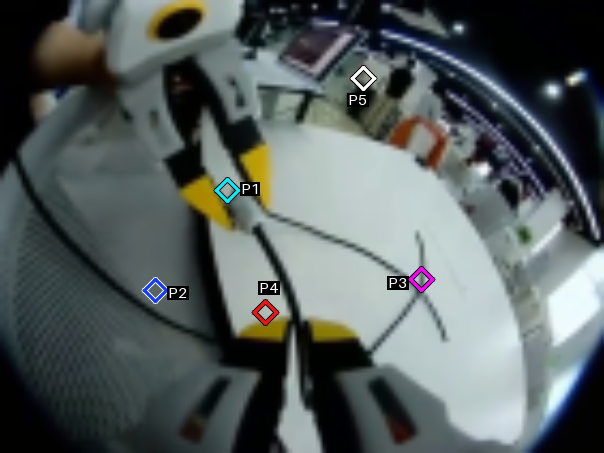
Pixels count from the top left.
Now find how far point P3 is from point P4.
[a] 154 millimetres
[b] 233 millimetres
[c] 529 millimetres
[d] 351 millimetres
[d] 351 millimetres
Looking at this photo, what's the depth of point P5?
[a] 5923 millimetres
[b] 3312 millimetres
[b] 3312 millimetres
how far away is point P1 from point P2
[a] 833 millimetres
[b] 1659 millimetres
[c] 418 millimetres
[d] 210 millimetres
[d] 210 millimetres
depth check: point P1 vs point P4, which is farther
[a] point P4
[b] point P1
[b] point P1
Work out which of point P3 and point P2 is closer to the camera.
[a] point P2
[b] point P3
[a] point P2
